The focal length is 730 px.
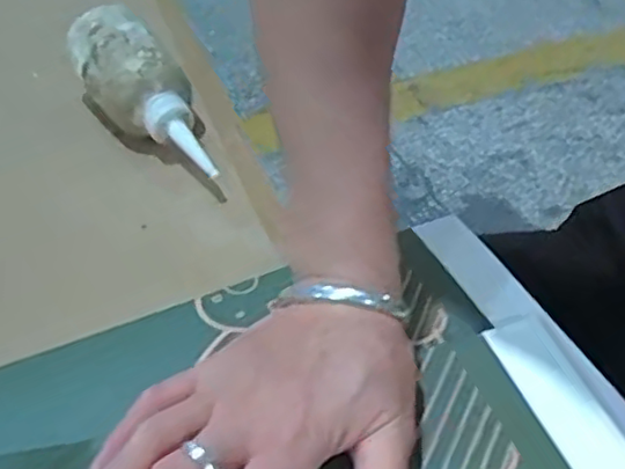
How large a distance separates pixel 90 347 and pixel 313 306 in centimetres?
12.0

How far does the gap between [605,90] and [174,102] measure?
1741 mm

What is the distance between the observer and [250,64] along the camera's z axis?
2.022 meters

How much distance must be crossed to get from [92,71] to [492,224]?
1205 mm

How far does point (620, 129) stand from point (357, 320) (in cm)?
168.7

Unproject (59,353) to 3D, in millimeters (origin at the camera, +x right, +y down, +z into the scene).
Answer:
(-124, 58, 360)

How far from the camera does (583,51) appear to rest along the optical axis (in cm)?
212.9

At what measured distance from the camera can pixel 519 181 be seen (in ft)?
5.402

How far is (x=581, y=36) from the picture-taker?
2193 millimetres

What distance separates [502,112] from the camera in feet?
6.146

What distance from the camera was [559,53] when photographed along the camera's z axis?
213.1 cm

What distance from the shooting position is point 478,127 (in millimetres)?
1807

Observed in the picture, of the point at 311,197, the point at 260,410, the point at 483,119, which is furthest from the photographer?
the point at 483,119

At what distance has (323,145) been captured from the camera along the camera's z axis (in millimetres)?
323

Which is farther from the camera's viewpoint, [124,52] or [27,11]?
[27,11]

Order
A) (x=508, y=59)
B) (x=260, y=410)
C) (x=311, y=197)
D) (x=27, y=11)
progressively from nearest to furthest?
1. (x=260, y=410)
2. (x=311, y=197)
3. (x=27, y=11)
4. (x=508, y=59)

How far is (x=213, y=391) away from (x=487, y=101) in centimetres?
174.0

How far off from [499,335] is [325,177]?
0.127m

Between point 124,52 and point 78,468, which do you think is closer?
point 78,468

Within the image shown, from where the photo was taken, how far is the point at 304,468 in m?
0.288

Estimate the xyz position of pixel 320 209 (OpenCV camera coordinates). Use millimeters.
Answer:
(3, -12, 328)

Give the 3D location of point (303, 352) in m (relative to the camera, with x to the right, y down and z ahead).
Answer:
(-0.004, 0.050, 0.309)
